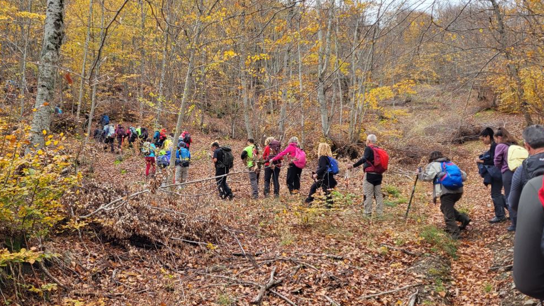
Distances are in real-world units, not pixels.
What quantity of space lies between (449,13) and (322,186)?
5.05 m

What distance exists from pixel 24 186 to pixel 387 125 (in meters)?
17.3

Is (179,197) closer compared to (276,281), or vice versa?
(276,281)

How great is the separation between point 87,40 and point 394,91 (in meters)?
17.9

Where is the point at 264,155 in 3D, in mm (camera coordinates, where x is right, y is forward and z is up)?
(-212, 8845, -76)

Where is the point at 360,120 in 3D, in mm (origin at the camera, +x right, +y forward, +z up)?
(4324, 15450, 1613)

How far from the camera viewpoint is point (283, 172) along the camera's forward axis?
13.4 meters

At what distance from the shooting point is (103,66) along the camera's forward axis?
75.2 ft

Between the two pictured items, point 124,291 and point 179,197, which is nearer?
point 124,291

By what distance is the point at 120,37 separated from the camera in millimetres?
23826

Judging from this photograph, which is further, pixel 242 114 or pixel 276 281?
pixel 242 114

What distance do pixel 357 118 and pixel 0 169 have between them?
15.2 metres

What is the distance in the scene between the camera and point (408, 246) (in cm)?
586

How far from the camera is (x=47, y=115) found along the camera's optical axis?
19.3ft

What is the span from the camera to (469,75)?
5.08 meters

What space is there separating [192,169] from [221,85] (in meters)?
8.34

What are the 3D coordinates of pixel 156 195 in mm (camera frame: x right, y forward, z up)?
(-2219, 6033, -818)

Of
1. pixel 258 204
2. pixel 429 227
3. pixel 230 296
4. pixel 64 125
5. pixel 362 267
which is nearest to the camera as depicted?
pixel 230 296

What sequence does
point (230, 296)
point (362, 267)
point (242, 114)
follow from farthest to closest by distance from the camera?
point (242, 114) → point (362, 267) → point (230, 296)

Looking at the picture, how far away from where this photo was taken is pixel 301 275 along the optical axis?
4.73 m

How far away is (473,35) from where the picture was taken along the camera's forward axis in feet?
40.5

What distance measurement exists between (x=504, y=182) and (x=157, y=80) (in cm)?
1767

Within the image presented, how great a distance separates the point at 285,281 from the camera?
459 centimetres
